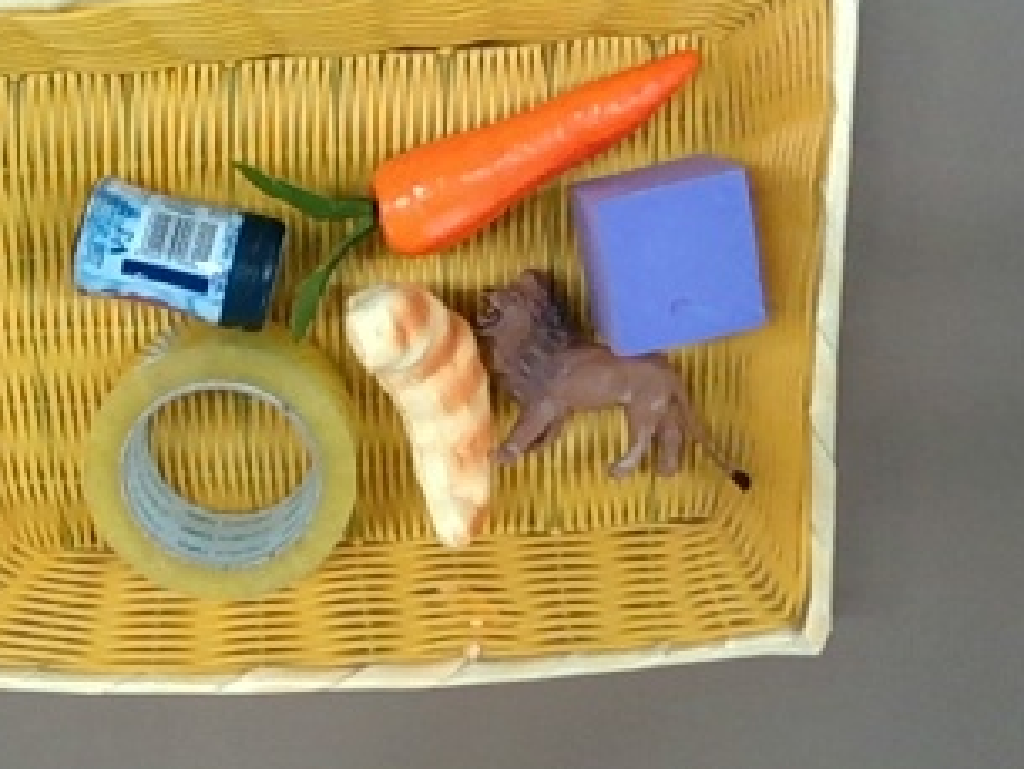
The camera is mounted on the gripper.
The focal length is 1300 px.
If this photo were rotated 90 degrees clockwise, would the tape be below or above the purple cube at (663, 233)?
Above
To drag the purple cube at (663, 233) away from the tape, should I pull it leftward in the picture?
No
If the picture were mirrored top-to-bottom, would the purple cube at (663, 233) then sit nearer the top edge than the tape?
No
